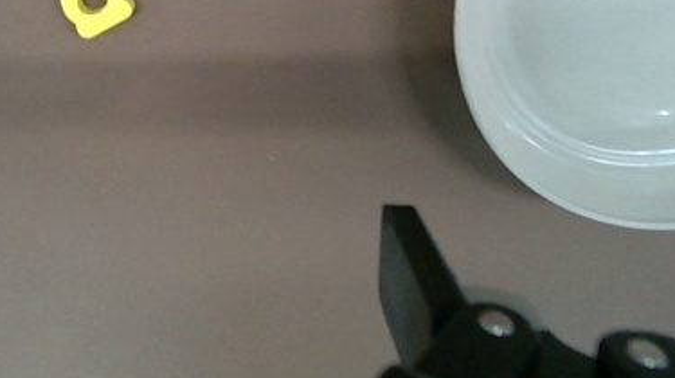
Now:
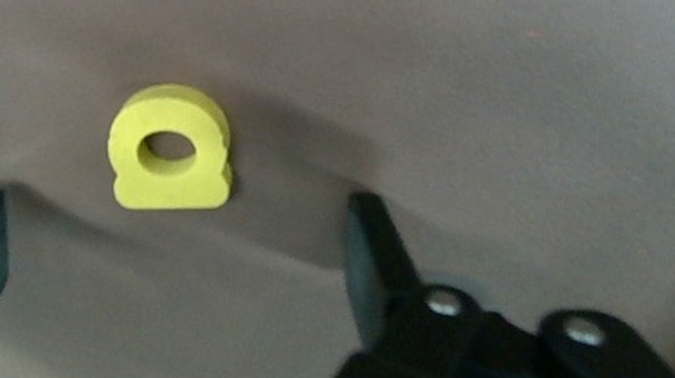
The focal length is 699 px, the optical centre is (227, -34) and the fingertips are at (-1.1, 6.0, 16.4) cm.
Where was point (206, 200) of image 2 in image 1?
[121, 17]
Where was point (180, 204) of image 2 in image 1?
[110, 25]
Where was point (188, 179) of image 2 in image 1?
[108, 10]
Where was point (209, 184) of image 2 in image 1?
[120, 8]
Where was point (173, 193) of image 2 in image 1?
[105, 20]
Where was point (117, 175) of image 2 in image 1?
[75, 23]
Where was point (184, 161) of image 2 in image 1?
[102, 1]
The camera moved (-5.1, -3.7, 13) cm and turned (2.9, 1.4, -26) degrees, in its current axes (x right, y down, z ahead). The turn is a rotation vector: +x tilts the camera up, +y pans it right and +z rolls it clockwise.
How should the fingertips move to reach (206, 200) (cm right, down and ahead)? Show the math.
Match in image 1: (121, 17)
Lens distortion: small
Corrected for the turn = (121, 17) rotated by (-2.9, -1.4, 26) degrees = (84, -4)
Disparity in y = -4 - 200 = -204 px
Pixels from centre = -4 - (-34) = 30 px
Depth = (focal length * move down - pixels from centre * move ahead) / disparity = (699 * (-3.7) - 30 * 13) / (-204) = (-2586.3 - 390) / (-204) = -2976.3 / (-204) = 14.6 cm
Right of the camera = (x - centre x) * depth / focal length = (206 - 227) * 14.6 / 699 = -0.4 cm
Down from the camera = (y - centre y) * depth / focal length = (200 - (-34)) * 14.6 / 699 = 4.9 cm
From the fingertips = (right, down, depth) - fingertips = (-0.4, 4.9, 14.6) - (-1.1, 6.0, 16.4) = (0.7, -1.1, -1.8) cm
Between the fingers? maybe
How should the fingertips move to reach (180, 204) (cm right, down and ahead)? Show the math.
Match in image 1: (110, 25)
Lens distortion: small
Corrected for the turn = (110, 25) rotated by (-2.9, -1.4, 26) degrees = (70, -2)
Disparity in y = -2 - 204 = -206 px
Pixels from centre = -2 - (-34) = 32 px
Depth = (focal length * move down - pixels from centre * move ahead) / disparity = (699 * (-3.7) - 32 * 13) / (-206) = (-2586.3 - 416) / (-206) = -3002.3 / (-206) = 14.6 cm
Right of the camera = (x - centre x) * depth / focal length = (180 - 227) * 14.6 / 699 = -1.0 cm
Down from the camera = (y - centre y) * depth / focal length = (204 - (-34)) * 14.6 / 699 = 5.0 cm
From the fingertips = (right, down, depth) - fingertips = (-1.0, 5.0, 14.6) - (-1.1, 6.0, 16.4) = (0.1, -1.0, -1.8) cm
Between the fingers? maybe
